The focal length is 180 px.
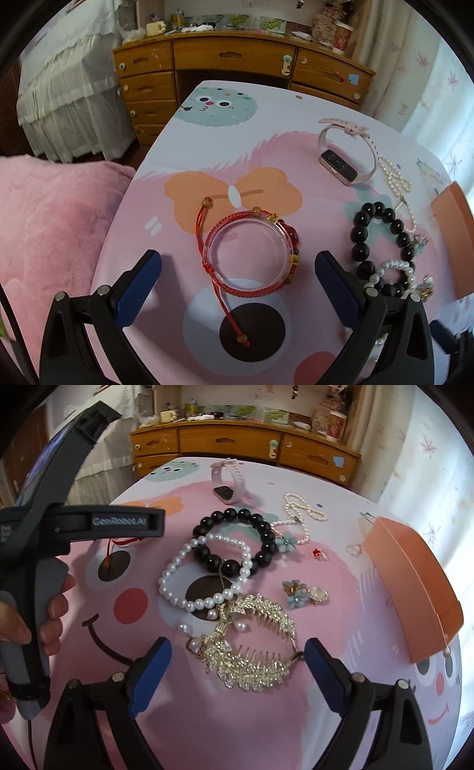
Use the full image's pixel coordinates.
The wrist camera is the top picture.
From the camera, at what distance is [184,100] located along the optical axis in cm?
76.9

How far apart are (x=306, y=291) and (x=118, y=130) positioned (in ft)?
3.895

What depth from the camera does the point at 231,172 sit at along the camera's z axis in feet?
0.509

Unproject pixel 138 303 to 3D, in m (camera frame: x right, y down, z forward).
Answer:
(-0.051, 0.053, 0.074)

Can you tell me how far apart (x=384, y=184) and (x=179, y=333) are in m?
0.246

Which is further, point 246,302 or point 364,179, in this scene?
point 364,179

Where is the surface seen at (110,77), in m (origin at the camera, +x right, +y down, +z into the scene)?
(-0.670, -0.662, 0.623)

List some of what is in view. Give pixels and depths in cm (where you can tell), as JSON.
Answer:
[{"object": "pink blanket", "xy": [53, 222]}, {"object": "clear bangle", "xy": [289, 237]}, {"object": "wooden desk", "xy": [237, 56], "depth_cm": 53.8}, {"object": "cartoon-print table", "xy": [237, 139], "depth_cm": 18.0}]

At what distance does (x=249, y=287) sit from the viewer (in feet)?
0.347

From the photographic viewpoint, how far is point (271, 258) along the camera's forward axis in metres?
0.117

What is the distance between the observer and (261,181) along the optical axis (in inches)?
5.96

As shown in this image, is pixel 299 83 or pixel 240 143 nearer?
pixel 240 143

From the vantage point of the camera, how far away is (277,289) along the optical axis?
0.105 metres

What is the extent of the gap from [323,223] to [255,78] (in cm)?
70.4

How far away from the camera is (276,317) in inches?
3.74

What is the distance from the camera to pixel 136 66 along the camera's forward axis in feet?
1.876

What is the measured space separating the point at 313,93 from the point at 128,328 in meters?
0.839

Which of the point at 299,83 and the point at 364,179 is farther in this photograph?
the point at 299,83
